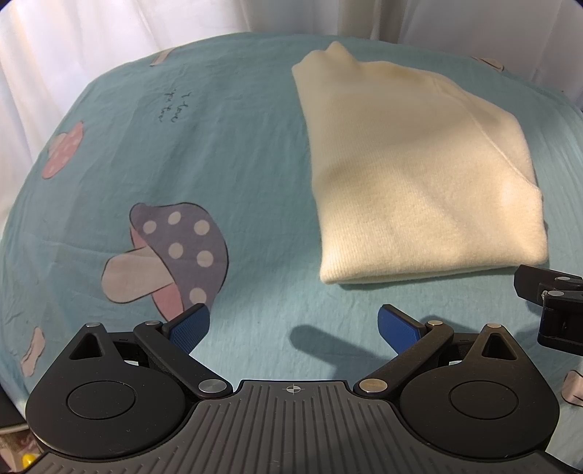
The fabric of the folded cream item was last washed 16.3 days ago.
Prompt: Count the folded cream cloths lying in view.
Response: Just one

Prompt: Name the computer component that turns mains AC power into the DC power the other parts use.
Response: The power supply unit

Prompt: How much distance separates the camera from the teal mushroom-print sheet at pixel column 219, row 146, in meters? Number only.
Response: 0.284

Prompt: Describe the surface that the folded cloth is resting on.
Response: It is resting on a teal fabric sheet printed with mushrooms.

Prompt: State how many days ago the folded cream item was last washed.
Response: It was last washed 16.3 days ago.

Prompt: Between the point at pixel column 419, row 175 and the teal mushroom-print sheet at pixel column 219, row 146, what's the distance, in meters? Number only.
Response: 0.210

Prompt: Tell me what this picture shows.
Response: A folded cream piece of fabric lies on a teal mushroom-print sheet, with a black two-jawed gripper in the foreground.

